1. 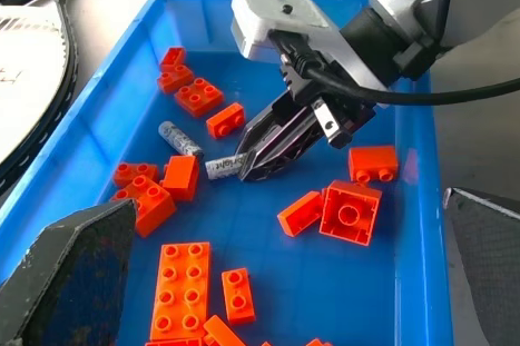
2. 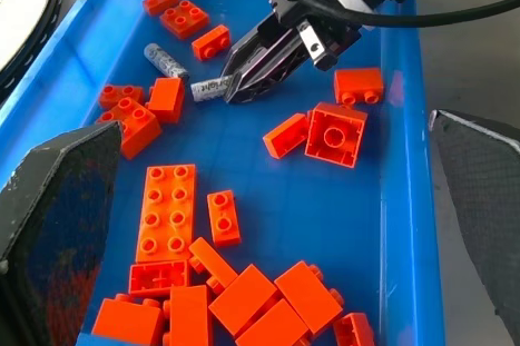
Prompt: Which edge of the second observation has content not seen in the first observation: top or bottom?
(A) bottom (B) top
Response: (A) bottom

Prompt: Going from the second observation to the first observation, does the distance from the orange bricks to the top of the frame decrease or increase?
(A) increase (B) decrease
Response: (A) increase

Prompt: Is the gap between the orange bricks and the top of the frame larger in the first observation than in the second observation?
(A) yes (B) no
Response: (A) yes

